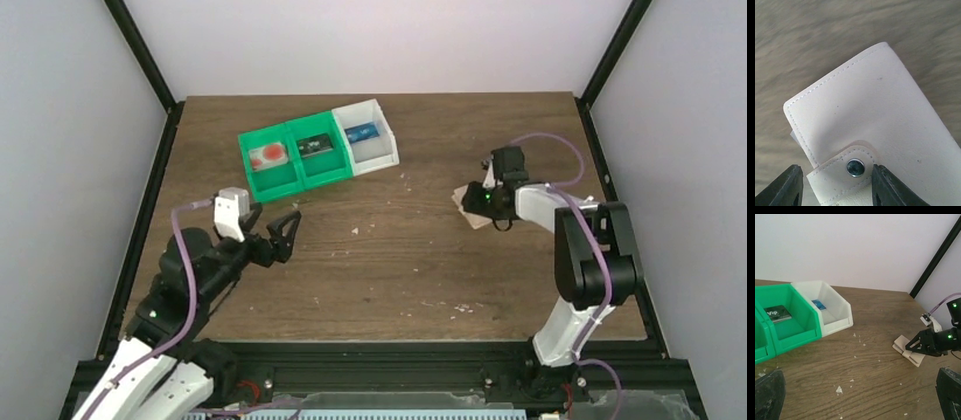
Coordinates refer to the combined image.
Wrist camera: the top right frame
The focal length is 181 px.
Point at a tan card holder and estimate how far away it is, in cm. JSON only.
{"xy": [872, 106], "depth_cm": 9.5}
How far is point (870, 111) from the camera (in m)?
0.10
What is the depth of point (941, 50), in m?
0.10
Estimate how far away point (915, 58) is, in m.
0.10
